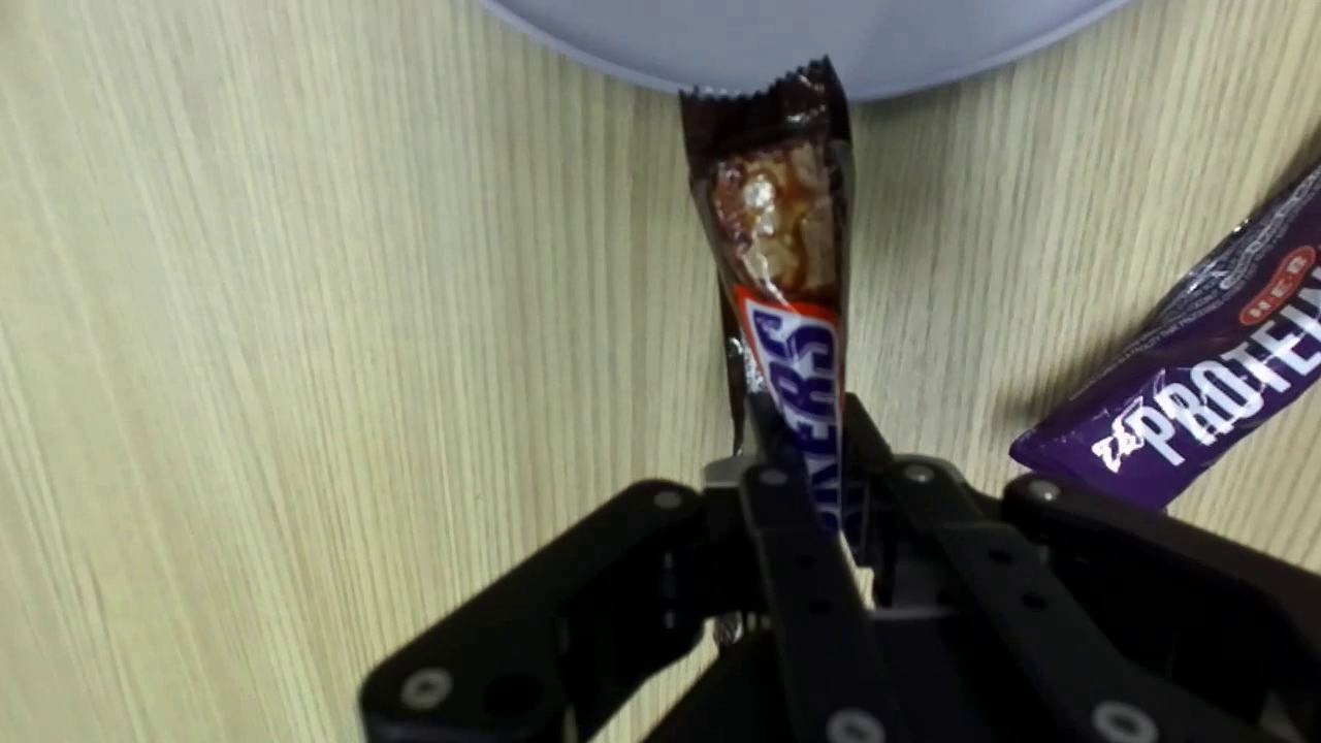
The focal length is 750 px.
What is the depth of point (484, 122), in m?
0.21
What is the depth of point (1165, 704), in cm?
7.1
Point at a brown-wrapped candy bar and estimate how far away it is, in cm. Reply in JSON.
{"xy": [768, 142], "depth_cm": 13.6}
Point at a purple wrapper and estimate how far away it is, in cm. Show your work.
Pixel: (1218, 364)
Opposite edges: (1160, 303), (1269, 416)
Span in the image = sqrt((1269 - 1160)**2 + (416 - 303)**2) = 157 px
Real span ~ 4.0 cm
Distance = focal length * real span / span in the image = 750 * 4.0 / 157 = 19.1 cm
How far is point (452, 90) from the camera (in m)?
0.21
